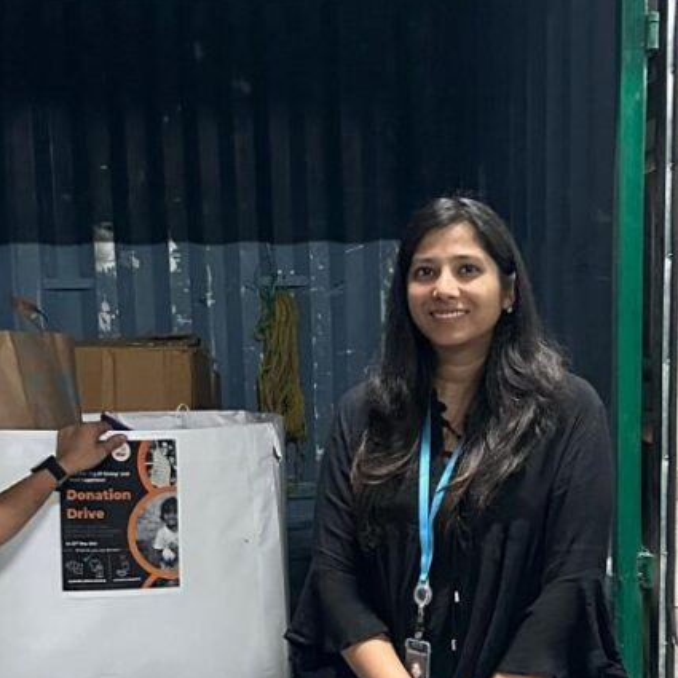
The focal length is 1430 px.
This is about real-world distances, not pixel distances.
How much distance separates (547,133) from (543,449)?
1.34 metres

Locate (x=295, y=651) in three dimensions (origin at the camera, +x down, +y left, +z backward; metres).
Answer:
(0.50, 0.07, -2.26)

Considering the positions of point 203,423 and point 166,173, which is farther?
point 166,173

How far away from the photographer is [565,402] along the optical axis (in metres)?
2.13

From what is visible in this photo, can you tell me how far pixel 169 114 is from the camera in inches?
165

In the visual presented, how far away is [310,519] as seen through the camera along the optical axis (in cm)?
394

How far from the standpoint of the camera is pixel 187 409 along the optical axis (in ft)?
11.6

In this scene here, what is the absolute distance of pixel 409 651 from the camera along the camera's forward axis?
2.11 meters

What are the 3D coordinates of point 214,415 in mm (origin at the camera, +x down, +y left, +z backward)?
(164, 261, -3049)

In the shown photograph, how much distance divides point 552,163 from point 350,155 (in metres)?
1.08

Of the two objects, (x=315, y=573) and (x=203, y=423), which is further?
(x=203, y=423)

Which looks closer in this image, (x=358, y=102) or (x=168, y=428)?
(x=168, y=428)

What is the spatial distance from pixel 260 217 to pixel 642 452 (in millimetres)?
1957

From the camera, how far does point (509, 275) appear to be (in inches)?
85.7

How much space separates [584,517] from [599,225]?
917mm

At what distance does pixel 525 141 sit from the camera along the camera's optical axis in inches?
138

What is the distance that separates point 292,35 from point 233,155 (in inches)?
14.7

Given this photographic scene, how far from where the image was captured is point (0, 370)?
112 inches

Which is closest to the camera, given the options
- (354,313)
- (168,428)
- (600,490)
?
(600,490)

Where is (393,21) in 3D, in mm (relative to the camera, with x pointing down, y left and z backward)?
(-893, -160, -4208)

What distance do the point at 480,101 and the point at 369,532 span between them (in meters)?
2.06

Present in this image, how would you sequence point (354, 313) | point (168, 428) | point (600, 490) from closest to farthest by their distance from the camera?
point (600, 490)
point (168, 428)
point (354, 313)

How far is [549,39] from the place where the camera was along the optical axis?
3.26m
